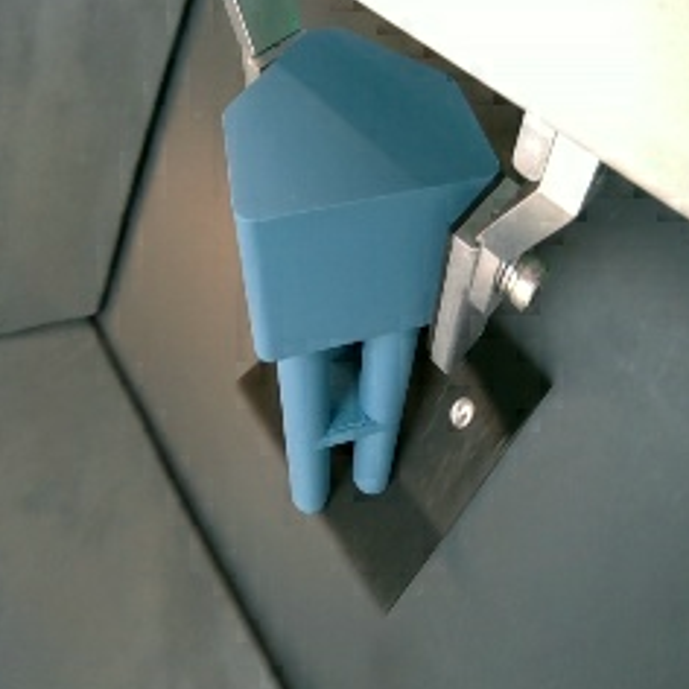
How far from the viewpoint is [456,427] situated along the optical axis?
0.708 feet

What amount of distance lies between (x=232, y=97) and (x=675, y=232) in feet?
0.811

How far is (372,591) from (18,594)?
0.886ft

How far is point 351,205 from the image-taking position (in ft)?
0.365

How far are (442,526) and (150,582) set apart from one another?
0.712ft

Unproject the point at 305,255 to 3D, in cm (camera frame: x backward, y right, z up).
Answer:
(-11.8, -1.0, 1.7)

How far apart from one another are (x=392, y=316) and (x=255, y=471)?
0.639 feet

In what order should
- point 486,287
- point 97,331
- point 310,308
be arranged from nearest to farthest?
1. point 486,287
2. point 310,308
3. point 97,331

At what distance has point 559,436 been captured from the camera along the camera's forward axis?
0.653ft

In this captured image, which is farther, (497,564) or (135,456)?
(135,456)

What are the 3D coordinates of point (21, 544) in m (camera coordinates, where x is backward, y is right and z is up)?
(-0.334, -0.238, -0.111)

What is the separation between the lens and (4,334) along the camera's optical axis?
0.399 m

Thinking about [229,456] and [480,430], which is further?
[229,456]

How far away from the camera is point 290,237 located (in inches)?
4.48

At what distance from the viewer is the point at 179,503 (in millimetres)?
342

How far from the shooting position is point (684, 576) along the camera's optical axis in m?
0.177

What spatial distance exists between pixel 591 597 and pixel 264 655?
8.19 inches

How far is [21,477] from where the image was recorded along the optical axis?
352mm

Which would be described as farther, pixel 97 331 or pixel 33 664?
pixel 97 331

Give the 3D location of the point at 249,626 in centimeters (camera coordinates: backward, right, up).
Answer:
(-31.9, -6.6, -14.8)

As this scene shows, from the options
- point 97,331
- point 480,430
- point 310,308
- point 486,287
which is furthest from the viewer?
point 97,331

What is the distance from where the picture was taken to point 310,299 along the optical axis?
0.129 m

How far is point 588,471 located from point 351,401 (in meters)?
0.104
